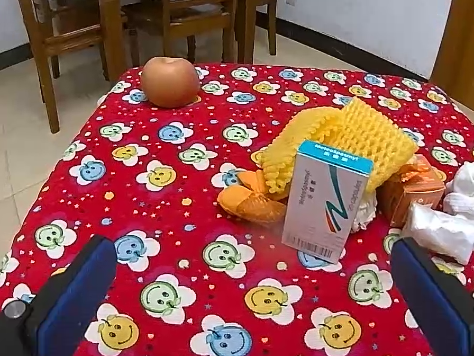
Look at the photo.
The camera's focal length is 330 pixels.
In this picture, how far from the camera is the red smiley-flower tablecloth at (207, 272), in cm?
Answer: 22.5 centimetres
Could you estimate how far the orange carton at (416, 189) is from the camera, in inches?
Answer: 9.6 inches
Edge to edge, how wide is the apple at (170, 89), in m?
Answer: 0.075 metres
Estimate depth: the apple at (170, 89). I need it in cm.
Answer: 38.8 centimetres
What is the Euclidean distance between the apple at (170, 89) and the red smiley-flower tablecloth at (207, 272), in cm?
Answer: 24.0 centimetres
